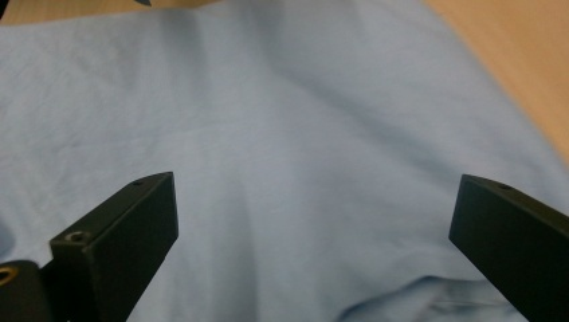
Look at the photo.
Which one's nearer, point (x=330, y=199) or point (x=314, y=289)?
Point (x=314, y=289).
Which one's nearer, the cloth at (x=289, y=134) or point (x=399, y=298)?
Point (x=399, y=298).
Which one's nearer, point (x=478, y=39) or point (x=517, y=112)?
Point (x=517, y=112).
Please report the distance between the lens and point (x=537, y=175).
17.0 centimetres from the camera.
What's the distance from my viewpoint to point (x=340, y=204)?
Around 15.8 centimetres.
